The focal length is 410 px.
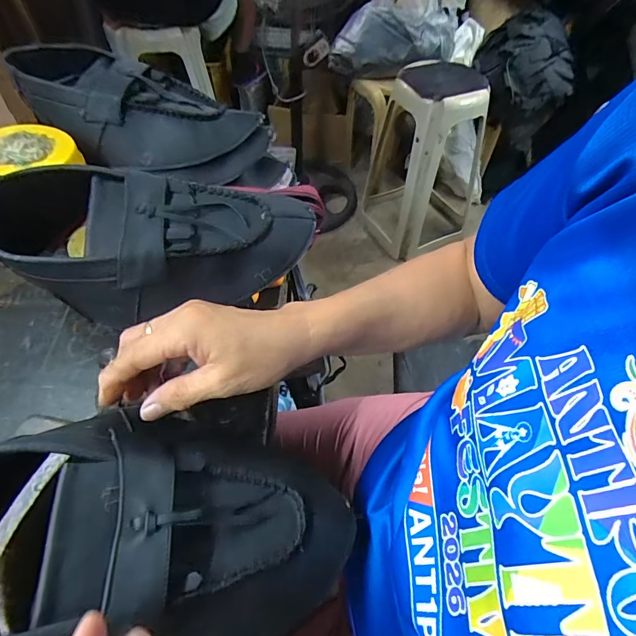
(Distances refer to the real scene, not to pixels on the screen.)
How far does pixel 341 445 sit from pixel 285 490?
0.205m

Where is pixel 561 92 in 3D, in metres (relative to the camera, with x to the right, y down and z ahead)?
(0.810, -0.745, 1.293)

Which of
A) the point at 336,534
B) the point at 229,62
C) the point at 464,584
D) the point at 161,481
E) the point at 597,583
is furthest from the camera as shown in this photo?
the point at 229,62

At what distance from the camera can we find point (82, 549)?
22.6cm

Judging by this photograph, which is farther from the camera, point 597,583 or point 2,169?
point 2,169

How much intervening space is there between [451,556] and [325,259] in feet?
4.301

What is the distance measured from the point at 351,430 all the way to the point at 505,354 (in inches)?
12.01

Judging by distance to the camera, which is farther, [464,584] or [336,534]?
[336,534]

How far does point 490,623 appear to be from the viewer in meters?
0.181

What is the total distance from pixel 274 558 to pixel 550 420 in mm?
191

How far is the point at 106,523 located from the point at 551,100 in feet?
5.406

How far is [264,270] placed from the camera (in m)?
0.385

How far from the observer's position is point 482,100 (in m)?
1.104

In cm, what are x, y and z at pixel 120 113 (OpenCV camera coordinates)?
(-21.4, -22.5, 46.9)

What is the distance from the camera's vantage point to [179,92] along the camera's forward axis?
515 millimetres

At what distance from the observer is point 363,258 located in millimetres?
1574

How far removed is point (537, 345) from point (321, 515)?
0.636 feet

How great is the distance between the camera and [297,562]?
0.270 metres

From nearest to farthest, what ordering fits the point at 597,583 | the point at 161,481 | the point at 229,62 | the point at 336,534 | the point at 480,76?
the point at 597,583
the point at 161,481
the point at 336,534
the point at 480,76
the point at 229,62

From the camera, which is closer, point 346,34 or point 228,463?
point 228,463

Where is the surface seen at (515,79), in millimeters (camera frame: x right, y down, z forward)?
(652, -782, 1293)

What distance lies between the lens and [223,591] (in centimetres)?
24.3

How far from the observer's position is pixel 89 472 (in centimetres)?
24.4
